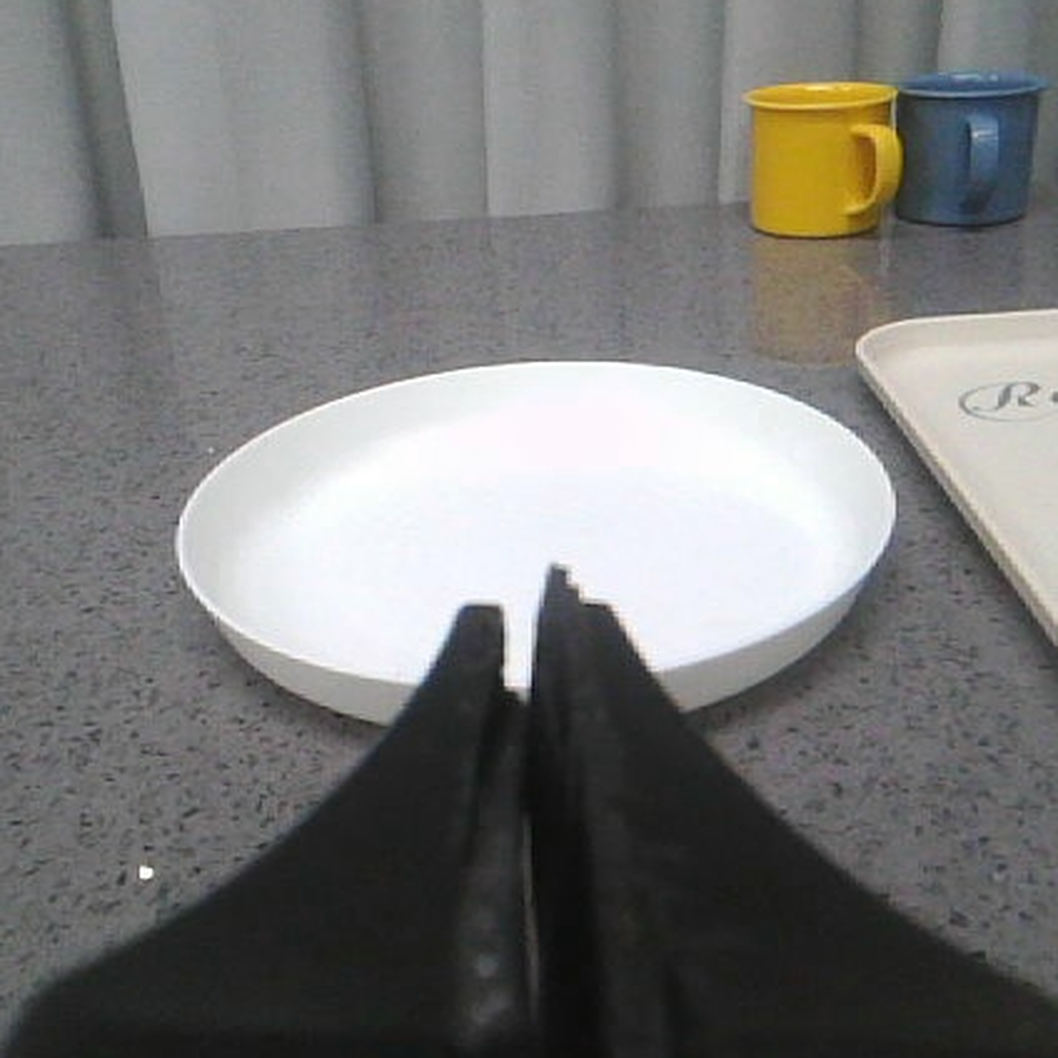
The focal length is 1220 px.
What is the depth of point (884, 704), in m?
0.261
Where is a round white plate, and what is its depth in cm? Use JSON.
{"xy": [540, 522], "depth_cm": 35.0}
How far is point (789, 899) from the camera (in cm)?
6.9
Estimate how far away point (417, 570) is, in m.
0.327
